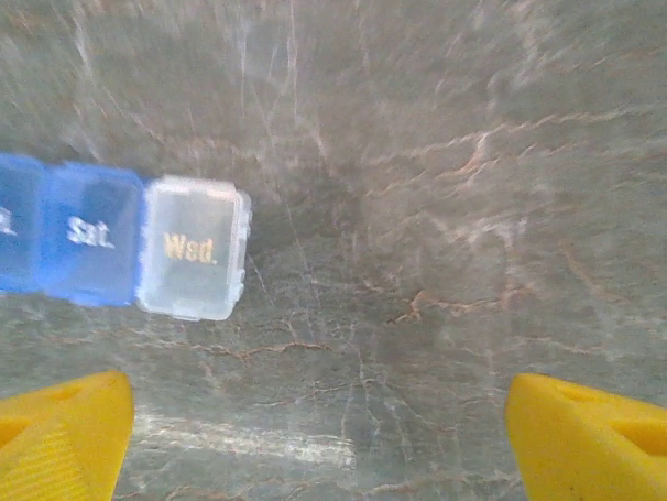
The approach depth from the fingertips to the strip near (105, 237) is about 4 cm.
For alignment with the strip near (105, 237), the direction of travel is left.
